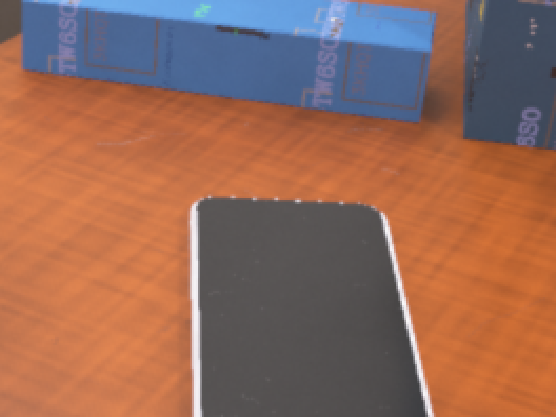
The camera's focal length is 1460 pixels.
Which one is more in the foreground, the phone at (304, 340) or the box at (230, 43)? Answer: the phone
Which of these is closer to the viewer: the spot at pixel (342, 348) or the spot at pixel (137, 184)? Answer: the spot at pixel (342, 348)
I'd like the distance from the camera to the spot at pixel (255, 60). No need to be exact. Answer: around 26 inches
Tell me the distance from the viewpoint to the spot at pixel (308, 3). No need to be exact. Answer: around 27 inches
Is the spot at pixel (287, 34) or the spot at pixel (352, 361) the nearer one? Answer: the spot at pixel (352, 361)
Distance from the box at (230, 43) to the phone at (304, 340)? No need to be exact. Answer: around 8 inches
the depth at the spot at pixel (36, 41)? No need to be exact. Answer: around 26 inches
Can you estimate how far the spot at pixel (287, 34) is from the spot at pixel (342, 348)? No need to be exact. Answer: around 8 inches
